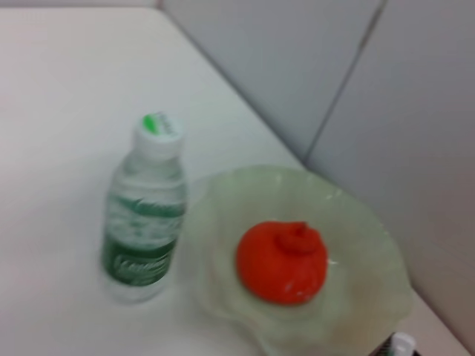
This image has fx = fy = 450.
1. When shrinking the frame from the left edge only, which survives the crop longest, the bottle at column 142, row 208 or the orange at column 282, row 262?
The orange.
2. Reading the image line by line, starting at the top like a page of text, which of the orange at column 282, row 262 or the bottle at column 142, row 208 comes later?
The orange.
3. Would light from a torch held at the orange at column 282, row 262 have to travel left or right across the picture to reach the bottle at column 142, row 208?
Left.
